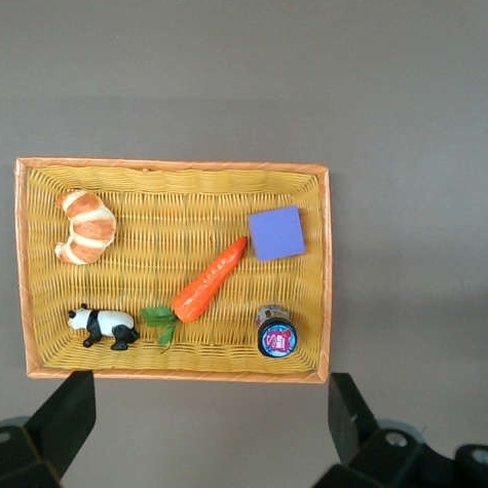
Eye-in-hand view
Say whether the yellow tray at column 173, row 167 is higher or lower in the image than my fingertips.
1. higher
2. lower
1
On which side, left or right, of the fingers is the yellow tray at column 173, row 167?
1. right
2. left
2
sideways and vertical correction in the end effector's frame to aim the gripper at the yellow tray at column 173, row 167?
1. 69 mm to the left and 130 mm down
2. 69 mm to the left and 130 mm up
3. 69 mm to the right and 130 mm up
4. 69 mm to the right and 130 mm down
2
